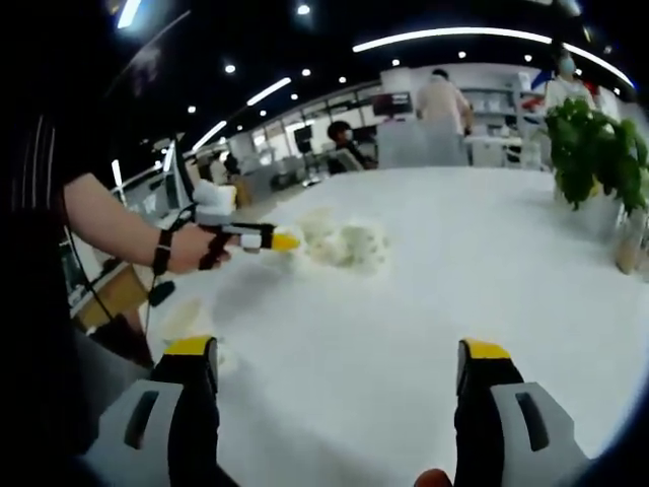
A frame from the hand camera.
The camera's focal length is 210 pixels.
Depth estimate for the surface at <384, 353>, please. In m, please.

0.21

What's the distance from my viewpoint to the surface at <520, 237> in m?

0.30

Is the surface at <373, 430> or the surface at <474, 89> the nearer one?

surface at <373, 430>

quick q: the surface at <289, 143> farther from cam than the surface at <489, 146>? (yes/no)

yes

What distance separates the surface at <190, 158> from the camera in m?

5.03

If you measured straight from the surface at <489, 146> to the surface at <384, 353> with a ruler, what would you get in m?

2.76

